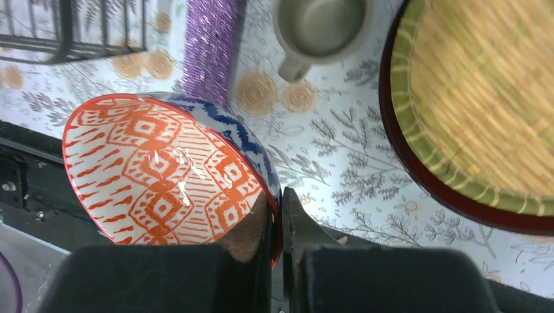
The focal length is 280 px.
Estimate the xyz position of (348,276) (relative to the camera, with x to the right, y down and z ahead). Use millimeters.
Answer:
(8, 13, 31)

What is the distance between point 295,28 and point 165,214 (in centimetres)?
16.9

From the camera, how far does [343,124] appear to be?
0.813ft

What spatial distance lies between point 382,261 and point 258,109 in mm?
244

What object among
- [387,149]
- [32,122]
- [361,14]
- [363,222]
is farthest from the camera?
[32,122]

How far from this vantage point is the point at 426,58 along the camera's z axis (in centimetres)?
17.5

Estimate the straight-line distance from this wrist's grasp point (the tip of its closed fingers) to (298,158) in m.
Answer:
0.121

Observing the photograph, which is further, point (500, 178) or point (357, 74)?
point (357, 74)

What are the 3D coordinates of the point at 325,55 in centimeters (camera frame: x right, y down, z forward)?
(3.8, -8.8, 23.6)

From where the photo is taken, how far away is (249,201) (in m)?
0.173

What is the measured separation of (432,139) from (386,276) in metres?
0.177

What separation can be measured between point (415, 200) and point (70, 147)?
251mm

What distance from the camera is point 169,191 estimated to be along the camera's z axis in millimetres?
182

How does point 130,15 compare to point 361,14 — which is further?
point 130,15

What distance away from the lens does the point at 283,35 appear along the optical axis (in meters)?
0.198

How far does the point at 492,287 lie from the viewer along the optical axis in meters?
0.245

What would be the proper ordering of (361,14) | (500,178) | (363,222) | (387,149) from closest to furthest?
1. (500,178)
2. (361,14)
3. (387,149)
4. (363,222)

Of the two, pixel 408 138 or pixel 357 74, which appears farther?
pixel 357 74

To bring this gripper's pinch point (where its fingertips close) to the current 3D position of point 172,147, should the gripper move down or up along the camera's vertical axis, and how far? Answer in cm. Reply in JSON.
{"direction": "up", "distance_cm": 2.6}

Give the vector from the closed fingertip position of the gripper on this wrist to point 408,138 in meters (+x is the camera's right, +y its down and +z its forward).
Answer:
(0.084, -0.032, 0.033)

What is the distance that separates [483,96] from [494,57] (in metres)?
0.024

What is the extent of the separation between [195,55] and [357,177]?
0.572ft

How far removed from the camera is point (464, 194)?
0.181 metres

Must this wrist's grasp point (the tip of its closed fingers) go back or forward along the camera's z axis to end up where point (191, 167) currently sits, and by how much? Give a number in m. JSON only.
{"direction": "forward", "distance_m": 0.030}

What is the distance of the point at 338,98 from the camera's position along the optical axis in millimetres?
244

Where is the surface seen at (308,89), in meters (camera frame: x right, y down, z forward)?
(0.025, -0.062, 0.250)

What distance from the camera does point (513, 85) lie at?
171 millimetres
